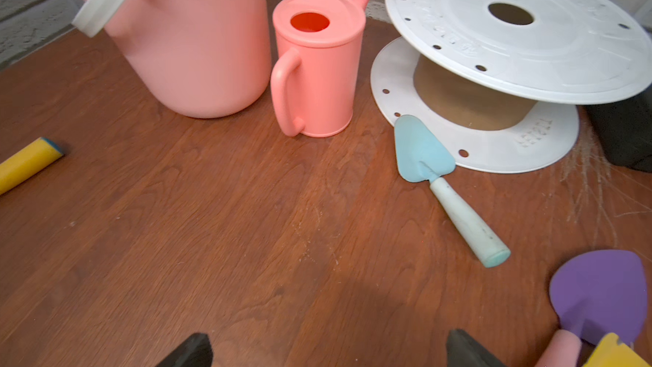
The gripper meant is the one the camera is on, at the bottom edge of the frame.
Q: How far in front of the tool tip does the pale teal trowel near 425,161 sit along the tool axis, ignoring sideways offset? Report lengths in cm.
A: 23.3
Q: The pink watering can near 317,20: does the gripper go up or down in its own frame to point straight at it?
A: up
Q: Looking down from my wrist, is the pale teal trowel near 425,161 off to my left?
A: No
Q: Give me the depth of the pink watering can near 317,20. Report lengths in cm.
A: 25.9
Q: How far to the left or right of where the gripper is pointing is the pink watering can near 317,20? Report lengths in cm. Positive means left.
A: 1.6
